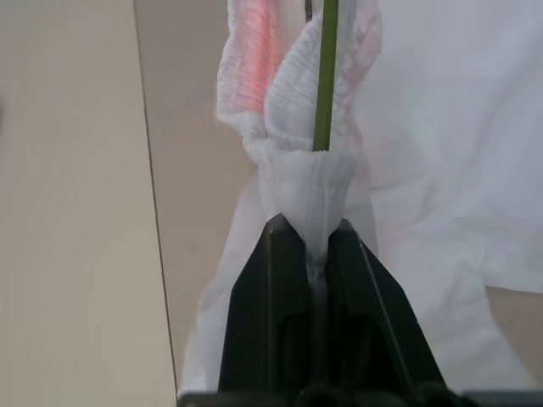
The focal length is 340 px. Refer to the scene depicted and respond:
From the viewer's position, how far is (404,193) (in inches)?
8.35

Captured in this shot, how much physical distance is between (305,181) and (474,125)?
0.627ft

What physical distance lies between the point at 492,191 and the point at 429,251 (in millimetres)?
52

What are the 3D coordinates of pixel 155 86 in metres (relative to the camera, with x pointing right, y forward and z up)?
(-0.110, 0.317, 0.113)

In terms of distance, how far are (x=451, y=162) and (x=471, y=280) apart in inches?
2.86

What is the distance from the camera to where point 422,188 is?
0.209 metres

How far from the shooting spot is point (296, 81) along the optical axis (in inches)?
3.47

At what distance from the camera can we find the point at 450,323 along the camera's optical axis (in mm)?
193

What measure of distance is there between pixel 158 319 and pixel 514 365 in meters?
0.240

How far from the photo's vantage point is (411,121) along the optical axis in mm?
220

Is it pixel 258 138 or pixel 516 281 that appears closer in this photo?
pixel 258 138

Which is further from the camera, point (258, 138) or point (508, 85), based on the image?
point (508, 85)

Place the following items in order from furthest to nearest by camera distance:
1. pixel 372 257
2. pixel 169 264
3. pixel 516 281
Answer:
pixel 169 264 > pixel 516 281 > pixel 372 257

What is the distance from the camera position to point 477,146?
0.677ft

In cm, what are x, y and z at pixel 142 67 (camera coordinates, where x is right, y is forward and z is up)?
(-12.8, 32.8, 13.7)

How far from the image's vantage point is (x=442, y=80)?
22.1 cm

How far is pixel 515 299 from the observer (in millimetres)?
191

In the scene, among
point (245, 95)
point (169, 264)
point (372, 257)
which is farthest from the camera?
point (169, 264)

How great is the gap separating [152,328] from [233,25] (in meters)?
0.232

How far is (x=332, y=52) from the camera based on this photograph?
3.29 inches

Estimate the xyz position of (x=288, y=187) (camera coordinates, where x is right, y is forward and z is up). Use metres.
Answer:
(0.004, 0.071, 0.004)

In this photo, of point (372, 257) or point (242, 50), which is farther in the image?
point (242, 50)
